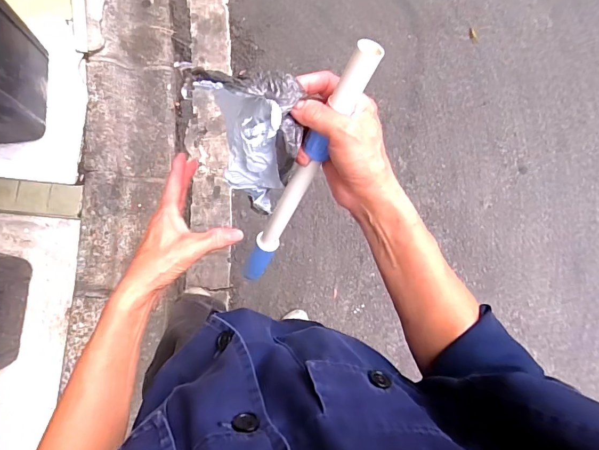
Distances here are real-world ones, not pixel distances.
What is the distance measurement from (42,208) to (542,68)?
1749 millimetres

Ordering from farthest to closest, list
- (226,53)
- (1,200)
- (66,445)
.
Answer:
1. (226,53)
2. (1,200)
3. (66,445)

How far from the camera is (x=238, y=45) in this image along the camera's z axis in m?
1.404

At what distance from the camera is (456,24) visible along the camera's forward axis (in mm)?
1445

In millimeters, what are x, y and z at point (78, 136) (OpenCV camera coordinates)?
(-721, -286, 1232)

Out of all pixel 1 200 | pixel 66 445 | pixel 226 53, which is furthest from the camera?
pixel 226 53

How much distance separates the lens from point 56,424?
314 millimetres

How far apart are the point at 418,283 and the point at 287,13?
4.371 ft

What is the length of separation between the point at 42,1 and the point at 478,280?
1.751m

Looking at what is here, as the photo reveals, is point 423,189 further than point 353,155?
Yes

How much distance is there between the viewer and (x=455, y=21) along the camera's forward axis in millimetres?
1443

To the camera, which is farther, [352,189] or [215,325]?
[215,325]

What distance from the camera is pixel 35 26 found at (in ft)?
3.918

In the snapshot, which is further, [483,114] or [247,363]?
[483,114]

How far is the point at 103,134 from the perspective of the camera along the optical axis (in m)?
1.261

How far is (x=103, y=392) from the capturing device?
331 mm

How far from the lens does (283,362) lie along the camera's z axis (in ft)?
1.056

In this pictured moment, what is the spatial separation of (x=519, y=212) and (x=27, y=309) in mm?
1687

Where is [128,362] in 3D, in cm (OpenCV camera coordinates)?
(-15.6, 12.4, 35.3)

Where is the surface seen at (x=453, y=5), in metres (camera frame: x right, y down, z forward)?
(0.543, -0.782, 1.444)

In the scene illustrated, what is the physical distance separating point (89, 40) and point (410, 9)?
1.123m

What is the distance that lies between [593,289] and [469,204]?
480mm

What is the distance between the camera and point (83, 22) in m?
1.239
